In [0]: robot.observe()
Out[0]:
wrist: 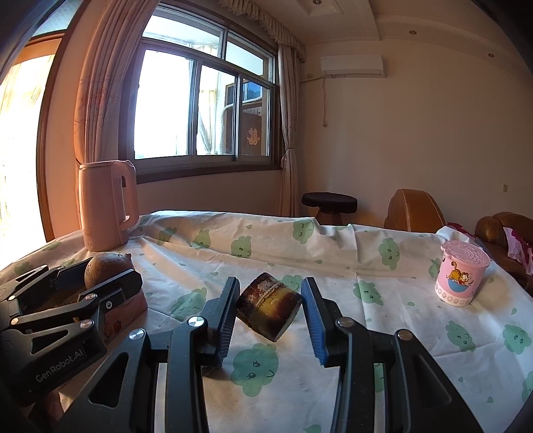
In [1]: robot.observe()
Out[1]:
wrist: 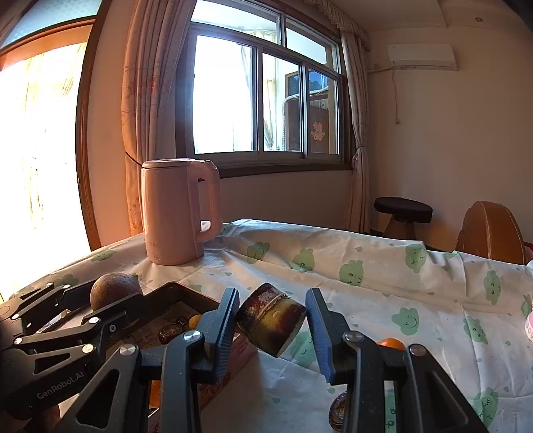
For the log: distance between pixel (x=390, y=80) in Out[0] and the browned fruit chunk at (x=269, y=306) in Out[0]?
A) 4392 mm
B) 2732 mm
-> B)
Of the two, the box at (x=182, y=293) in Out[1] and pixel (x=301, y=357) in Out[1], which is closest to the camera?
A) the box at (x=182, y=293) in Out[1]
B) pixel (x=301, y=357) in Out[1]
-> B)
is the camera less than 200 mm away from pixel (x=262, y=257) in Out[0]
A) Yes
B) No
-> B)
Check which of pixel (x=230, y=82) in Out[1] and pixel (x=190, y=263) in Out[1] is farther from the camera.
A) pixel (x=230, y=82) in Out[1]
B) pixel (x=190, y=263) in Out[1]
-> A)
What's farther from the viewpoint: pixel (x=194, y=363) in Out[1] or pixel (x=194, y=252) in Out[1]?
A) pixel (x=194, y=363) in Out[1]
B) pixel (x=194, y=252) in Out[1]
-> B)
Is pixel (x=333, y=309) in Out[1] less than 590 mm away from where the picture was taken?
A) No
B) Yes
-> B)
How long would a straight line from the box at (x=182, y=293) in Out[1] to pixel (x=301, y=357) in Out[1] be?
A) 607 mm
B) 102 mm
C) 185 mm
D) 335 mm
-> C)
